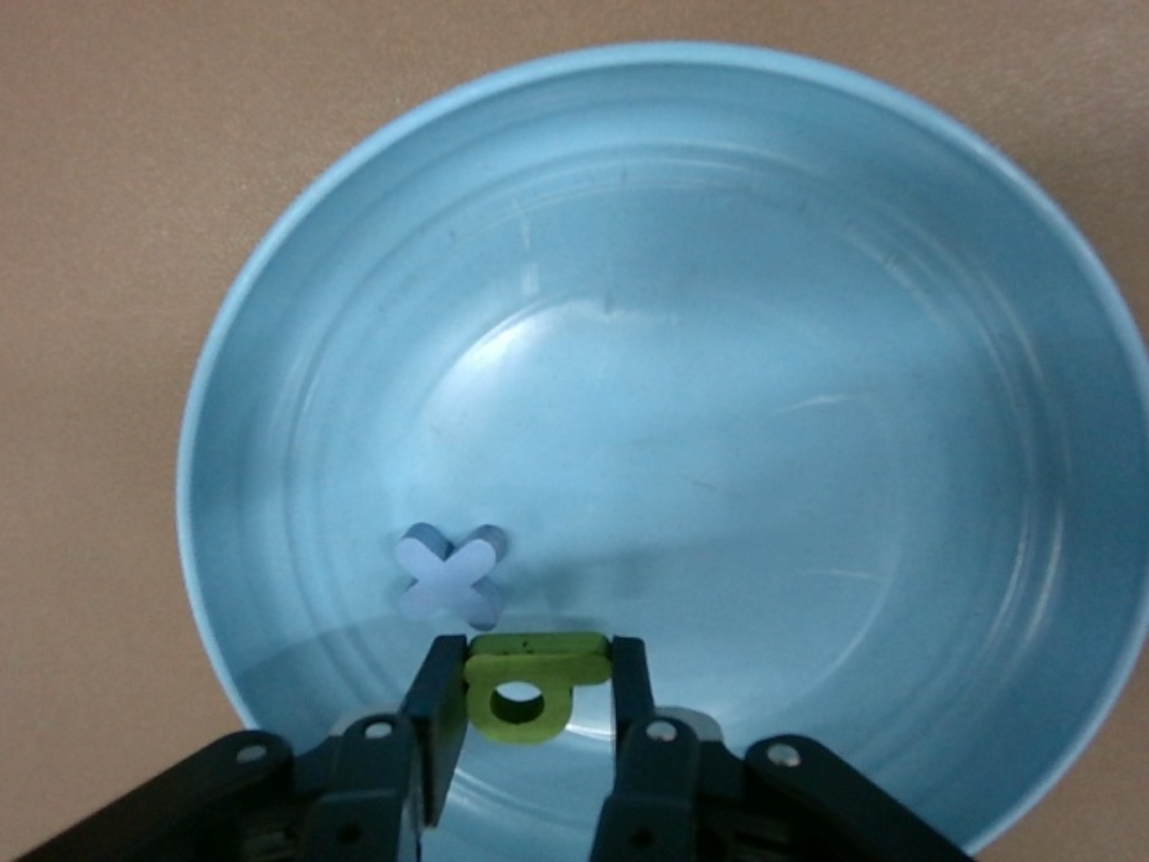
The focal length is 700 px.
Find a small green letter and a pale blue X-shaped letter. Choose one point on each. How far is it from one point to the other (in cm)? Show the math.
Small green letter: at (526, 686), depth ≈ 16.8 cm
Pale blue X-shaped letter: at (449, 573), depth ≈ 16.1 cm
Offset across the image ≈ 3.3 cm
Depth offset = 16.8 − 16.1 = 0.7 cm
Distance = √(offset across the image² + depth offset²) = √(3.3² + 0.7²) = 3.4 cm
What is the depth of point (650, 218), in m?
0.142
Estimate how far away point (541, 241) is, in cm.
14.4
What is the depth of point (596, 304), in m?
0.149
